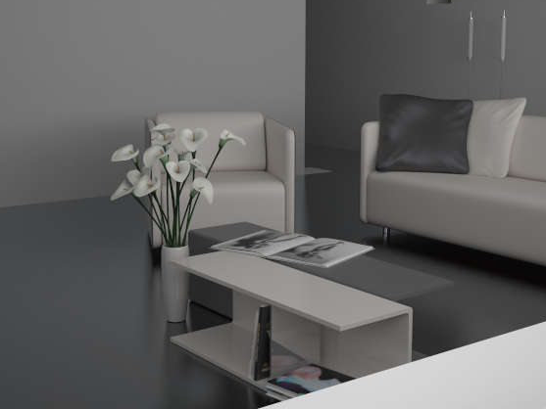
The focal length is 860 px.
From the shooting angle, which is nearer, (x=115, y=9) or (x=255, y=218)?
(x=255, y=218)

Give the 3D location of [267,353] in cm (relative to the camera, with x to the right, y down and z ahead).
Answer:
(-2, 49, 288)

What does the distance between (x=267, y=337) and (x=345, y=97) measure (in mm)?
6378

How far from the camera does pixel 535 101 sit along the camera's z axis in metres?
6.95

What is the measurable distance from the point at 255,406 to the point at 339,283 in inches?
20.3

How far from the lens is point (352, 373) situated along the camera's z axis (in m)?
2.92

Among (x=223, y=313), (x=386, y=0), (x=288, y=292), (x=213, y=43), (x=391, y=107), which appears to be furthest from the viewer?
(x=386, y=0)

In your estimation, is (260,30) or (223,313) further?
(260,30)

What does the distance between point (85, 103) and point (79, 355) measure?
3.29 meters

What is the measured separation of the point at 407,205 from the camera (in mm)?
4786

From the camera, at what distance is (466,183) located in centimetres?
454

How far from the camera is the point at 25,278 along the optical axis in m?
4.21

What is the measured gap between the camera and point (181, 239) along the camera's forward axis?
179 inches

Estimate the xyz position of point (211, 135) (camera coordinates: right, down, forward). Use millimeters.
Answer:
(-359, -407, 5084)

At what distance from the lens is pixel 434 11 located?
307 inches

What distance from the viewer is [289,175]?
4.59 meters

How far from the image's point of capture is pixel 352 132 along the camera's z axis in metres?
8.96

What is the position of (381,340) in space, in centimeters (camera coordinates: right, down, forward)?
(35, 44, 278)

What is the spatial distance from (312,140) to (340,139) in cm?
50

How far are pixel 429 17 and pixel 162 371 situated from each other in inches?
222

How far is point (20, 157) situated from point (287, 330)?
3631 mm

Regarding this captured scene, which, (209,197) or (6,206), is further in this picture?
(6,206)

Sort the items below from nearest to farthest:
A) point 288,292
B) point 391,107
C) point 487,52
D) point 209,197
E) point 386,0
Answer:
1. point 288,292
2. point 209,197
3. point 391,107
4. point 487,52
5. point 386,0
